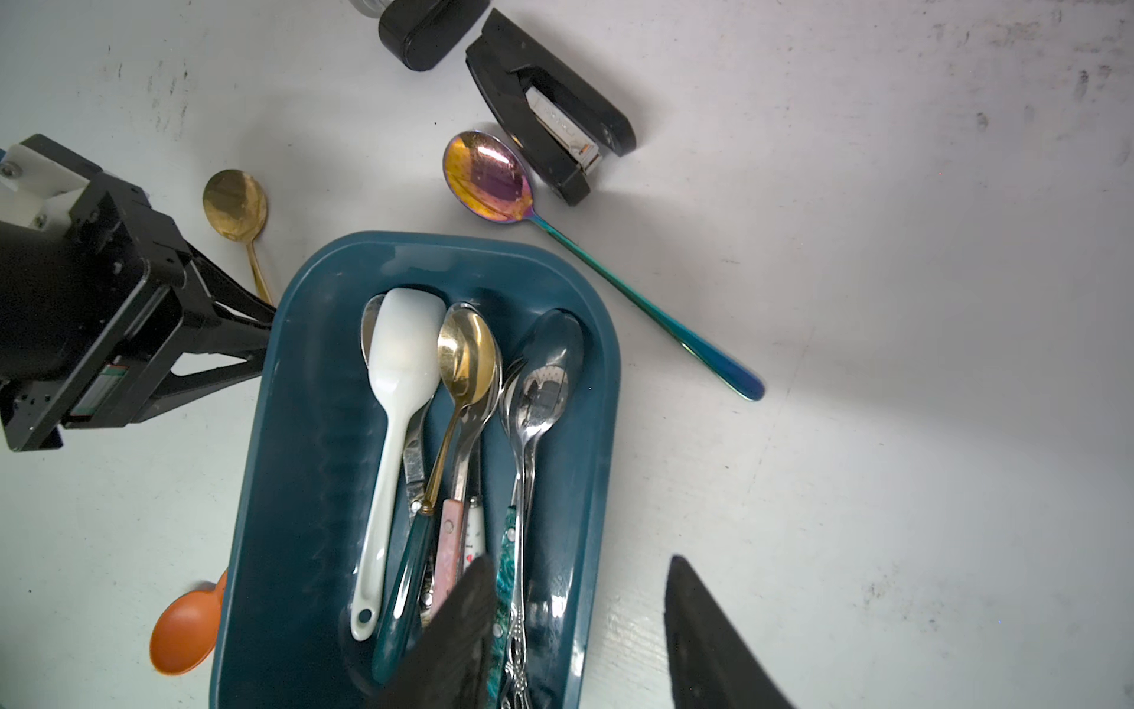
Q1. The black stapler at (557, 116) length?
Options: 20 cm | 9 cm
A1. 9 cm

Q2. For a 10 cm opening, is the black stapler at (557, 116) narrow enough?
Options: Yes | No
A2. Yes

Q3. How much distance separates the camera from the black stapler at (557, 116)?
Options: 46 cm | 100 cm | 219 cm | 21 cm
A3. 21 cm

